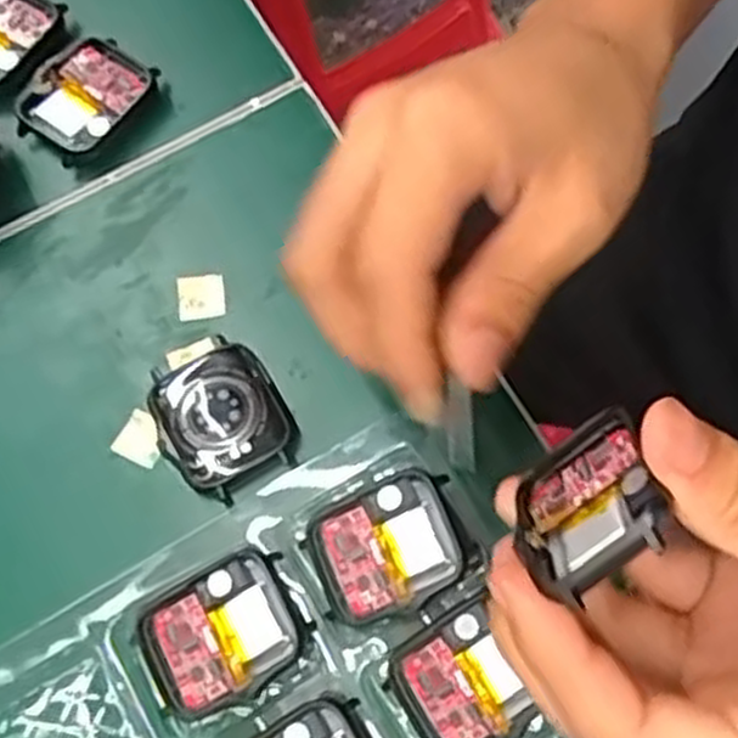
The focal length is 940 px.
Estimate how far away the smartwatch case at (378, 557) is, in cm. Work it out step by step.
Opposite edges: (321, 577), (451, 520)
Physical size ≈ 4.3 cm
Size in the image = sqrt((451 - 321)^2 + (577 - 520)^2) = 142 px
Distance = focal length * physical size / size in the image = 940 * 4.3 / 142 = 28.5 cm
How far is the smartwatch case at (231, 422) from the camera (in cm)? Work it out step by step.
Opposite edges: (202, 338), (289, 461)
Physical size ≈ 4.8 cm
Size in the image = sqrt((289 - 202)^2 + (461 - 338)^2) = 151 px
Distance = focal length * physical size / size in the image = 940 * 4.8 / 151 = 29.9 cm
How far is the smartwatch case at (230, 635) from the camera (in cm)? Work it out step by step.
Opposite edges: (153, 679), (289, 598)
Physical size ≈ 4.6 cm
Size in the image = sqrt((289 - 153)^2 + (679 - 598)^2) = 158 px
Distance = focal length * physical size / size in the image = 940 * 4.6 / 158 = 27.4 cm
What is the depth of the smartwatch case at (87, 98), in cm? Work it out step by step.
Opposite edges: (112, 42), (20, 134)
Physical size ≈ 4.7 cm
Size in the image = sqrt((112 - 20)^2 + (134 - 42)^2) = 130 px
Distance = focal length * physical size / size in the image = 940 * 4.7 / 130 = 34.0 cm
